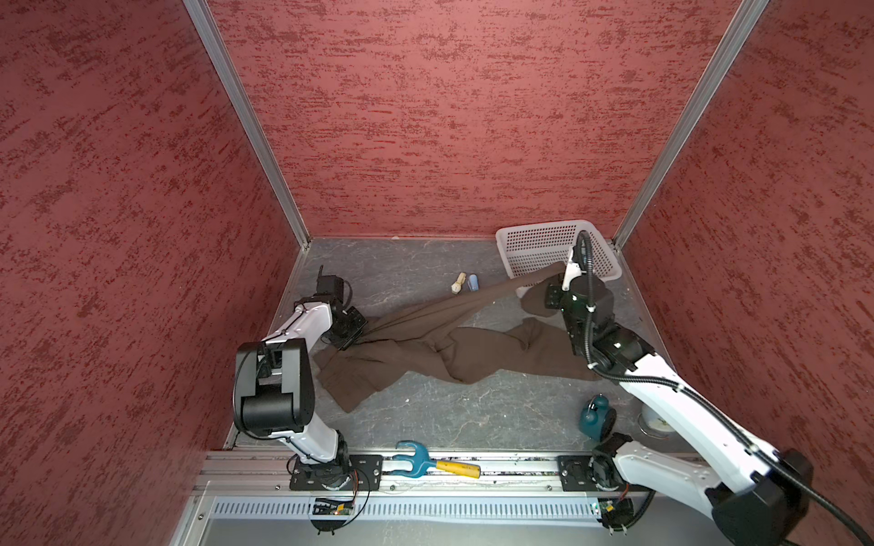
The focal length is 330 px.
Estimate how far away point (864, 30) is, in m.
0.541
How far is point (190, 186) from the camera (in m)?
0.721
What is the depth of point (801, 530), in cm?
63.3
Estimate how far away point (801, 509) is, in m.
0.418
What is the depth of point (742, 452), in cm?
41.1
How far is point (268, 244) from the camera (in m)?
1.035
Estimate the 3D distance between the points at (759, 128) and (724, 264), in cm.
30.6
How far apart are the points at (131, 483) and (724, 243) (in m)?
1.336
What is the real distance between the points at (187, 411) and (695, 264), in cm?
129.3
